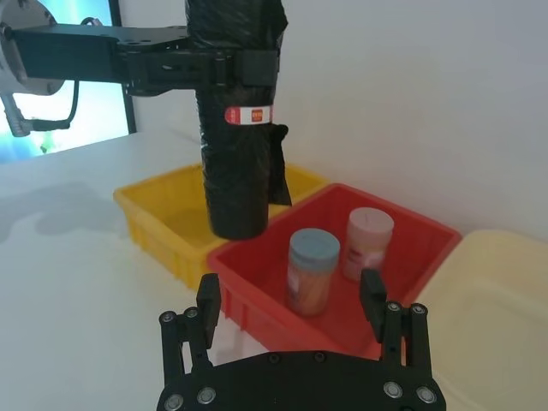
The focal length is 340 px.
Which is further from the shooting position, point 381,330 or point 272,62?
point 272,62

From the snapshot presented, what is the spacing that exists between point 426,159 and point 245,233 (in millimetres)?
317

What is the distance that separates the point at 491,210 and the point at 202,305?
417 mm

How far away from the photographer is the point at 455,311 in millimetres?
369

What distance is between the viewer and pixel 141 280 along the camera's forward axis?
0.399m

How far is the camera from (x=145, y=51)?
0.575ft

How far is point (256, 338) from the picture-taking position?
1.075 feet

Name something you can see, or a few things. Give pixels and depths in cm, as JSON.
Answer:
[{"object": "garbage bag", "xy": [239, 180], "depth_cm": 24.0}, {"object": "small red label", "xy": [247, 114], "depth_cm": 21.5}]

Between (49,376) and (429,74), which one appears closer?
(49,376)

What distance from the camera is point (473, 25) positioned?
36.4 centimetres

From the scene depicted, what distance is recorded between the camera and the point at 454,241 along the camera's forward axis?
1.255 feet

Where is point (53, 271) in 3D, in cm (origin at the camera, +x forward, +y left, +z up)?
(40.8, 27.2, -8.1)

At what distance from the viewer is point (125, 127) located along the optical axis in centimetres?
89.5

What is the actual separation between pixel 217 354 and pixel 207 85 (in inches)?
9.72

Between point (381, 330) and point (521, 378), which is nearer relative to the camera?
point (381, 330)

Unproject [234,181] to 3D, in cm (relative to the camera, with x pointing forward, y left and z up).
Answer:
(24.1, 3.0, 1.7)

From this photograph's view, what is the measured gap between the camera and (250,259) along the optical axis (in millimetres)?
378

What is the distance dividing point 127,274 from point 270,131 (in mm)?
278
